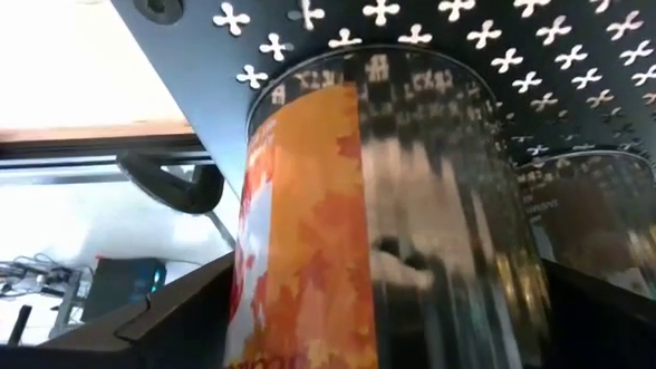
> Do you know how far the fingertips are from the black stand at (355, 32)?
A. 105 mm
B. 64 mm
B
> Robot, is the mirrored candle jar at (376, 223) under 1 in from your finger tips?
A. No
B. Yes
A
